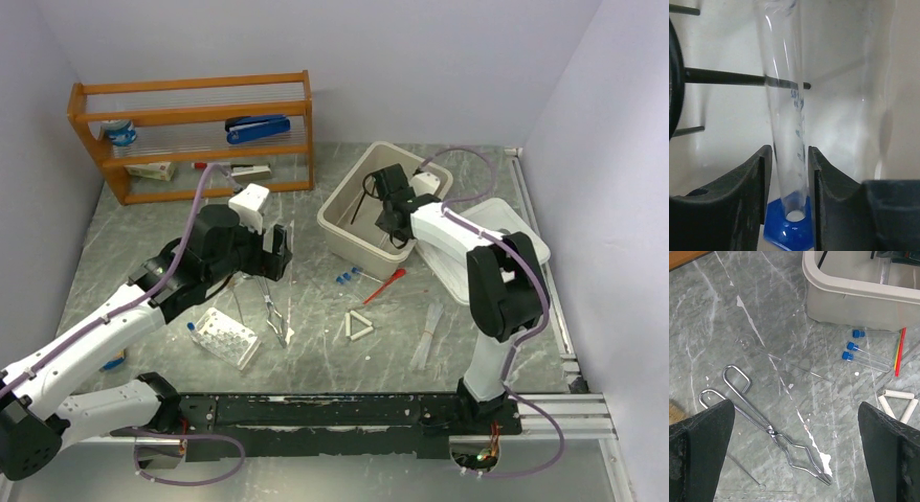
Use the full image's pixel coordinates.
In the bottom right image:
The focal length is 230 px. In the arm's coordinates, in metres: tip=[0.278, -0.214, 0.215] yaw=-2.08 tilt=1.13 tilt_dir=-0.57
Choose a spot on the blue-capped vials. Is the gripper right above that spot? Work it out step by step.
Blue-capped vials: at (863, 353)
Where the gripper would land: (781, 419)
Offset right in the picture ≈ 0.135 m
Offset up in the picture ≈ 0.115 m
Picture right, in the arm's axes = (cos(yaw), sin(yaw)) = (cos(-2.08), sin(-2.08)) = (-0.487, -0.873)
Picture up, in the arm's axes = (-sin(yaw), cos(yaw)) = (0.873, -0.487)
Move = offset right × picture right + offset up × picture up = 0.135 × (-0.487, -0.873) + 0.115 × (0.873, -0.487) = (0.035, -0.174) m
Target = tip + move = (0.278, -0.214) + (0.035, -0.174) = (0.313, -0.388) m
Length of the move = √(0.035² + (-0.174)²) = 0.177 m
Lined up (within 0.02 m)? 0.177 ≥ 0.02, so no
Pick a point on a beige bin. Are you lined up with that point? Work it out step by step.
Beige bin: at (887, 295)
Where the gripper would land: (781, 419)
Offset right in the picture ≈ 0.106 m
Offset up in the picture ≈ 0.132 m
Picture right, in the arm's axes = (cos(yaw), sin(yaw)) = (cos(-2.08), sin(-2.08)) = (-0.487, -0.873)
Picture up, in the arm's axes = (-sin(yaw), cos(yaw)) = (0.873, -0.487)
Move = offset right × picture right + offset up × picture up = 0.106 × (-0.487, -0.873) + 0.132 × (0.873, -0.487) = (0.064, -0.157) m
Target = tip + move = (0.278, -0.214) + (0.064, -0.157) = (0.342, -0.371) m
Length of the move = √(0.064² + (-0.157)²) = 0.170 m
Lined up (within 0.02 m)? 0.170 ≥ 0.02, so no
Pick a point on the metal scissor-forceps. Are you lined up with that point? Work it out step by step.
Metal scissor-forceps: at (767, 429)
Where the gripper would land: (781, 419)
Offset right in the picture ≈ -0.022 m
Offset up in the picture ≈ -0.014 m
Picture right, in the arm's axes = (cos(yaw), sin(yaw)) = (cos(-2.08), sin(-2.08)) = (-0.487, -0.873)
Picture up, in the arm's axes = (-sin(yaw), cos(yaw)) = (0.873, -0.487)
Move = offset right × picture right + offset up × picture up = -0.022 × (-0.487, -0.873) + (-0.014) × (0.873, -0.487) = (-0.002, 0.026) m
Target = tip + move = (0.278, -0.214) + (-0.002, 0.026) = (0.276, -0.188) m
Length of the move = √((-0.002)² + 0.026²) = 0.026 m
Lined up (within 0.02 m)? 0.026 ≥ 0.02, so no
